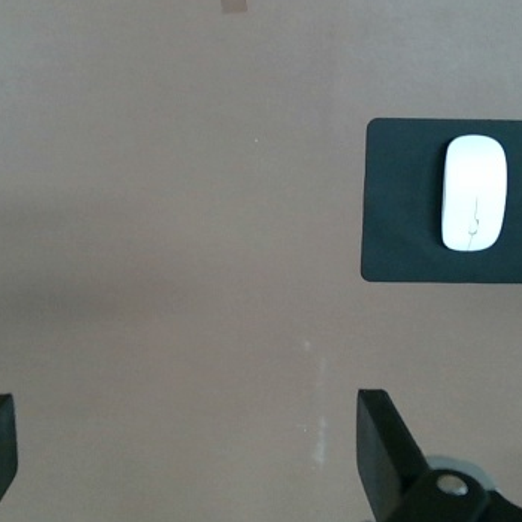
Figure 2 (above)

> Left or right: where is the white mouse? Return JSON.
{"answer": "right"}
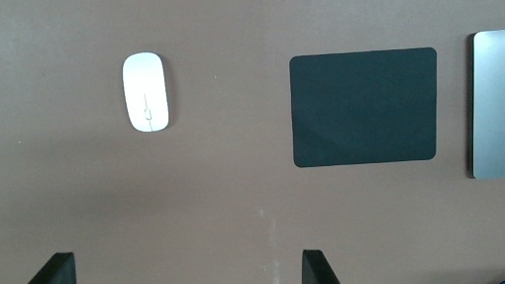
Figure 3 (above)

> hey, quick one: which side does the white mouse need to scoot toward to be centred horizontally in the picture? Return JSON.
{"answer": "right"}
